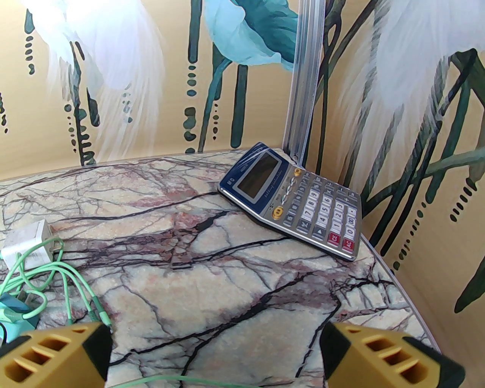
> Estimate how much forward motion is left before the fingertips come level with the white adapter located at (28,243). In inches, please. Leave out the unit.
3.7
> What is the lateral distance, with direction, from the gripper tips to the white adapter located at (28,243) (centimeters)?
left by 19.1
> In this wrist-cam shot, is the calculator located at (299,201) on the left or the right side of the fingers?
right
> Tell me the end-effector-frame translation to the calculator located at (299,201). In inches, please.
right by 3.7, then down by 2.2, then forward by 8.1
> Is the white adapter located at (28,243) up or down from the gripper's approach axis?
down
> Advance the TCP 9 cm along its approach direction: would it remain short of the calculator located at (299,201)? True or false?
True
